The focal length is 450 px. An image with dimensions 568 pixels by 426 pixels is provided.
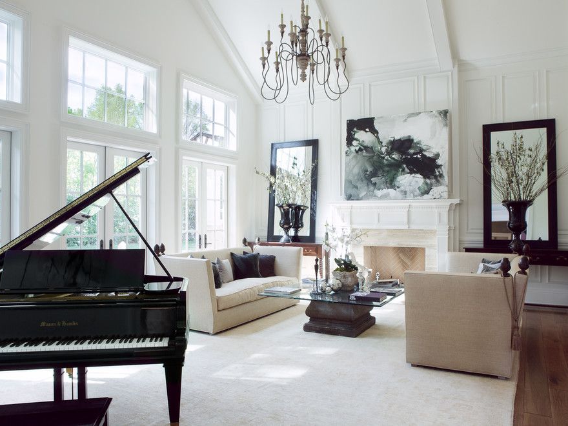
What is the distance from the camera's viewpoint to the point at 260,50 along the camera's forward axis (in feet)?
24.4

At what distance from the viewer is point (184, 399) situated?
3000mm

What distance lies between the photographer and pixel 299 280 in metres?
6.05

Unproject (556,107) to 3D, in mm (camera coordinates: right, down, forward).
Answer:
(3672, -1425, 6133)

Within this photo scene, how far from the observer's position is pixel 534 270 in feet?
20.4

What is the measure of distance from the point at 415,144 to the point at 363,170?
866 millimetres

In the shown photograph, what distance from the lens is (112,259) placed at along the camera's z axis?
8.53 feet

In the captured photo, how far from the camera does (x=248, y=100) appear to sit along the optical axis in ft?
26.9

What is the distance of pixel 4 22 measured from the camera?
4.49 meters

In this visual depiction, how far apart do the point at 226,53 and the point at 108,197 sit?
208 inches

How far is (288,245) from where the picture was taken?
24.2 feet

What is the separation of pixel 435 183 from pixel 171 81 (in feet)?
13.3

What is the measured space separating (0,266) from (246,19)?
5634 mm

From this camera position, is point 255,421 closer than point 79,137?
Yes

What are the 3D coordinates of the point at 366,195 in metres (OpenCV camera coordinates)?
(1.29, -0.28, 7.11)

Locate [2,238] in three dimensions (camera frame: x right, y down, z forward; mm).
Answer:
(-2770, 251, 4477)

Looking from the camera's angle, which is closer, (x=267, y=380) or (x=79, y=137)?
(x=267, y=380)

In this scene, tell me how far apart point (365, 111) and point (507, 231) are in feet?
9.18

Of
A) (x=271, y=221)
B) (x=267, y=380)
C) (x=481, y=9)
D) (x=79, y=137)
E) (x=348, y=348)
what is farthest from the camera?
(x=271, y=221)

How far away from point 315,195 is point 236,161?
4.82 ft

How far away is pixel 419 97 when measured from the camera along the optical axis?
6934 millimetres

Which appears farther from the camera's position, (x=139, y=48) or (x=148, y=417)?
(x=139, y=48)

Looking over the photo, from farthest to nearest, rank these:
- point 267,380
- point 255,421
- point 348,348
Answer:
point 348,348 → point 267,380 → point 255,421
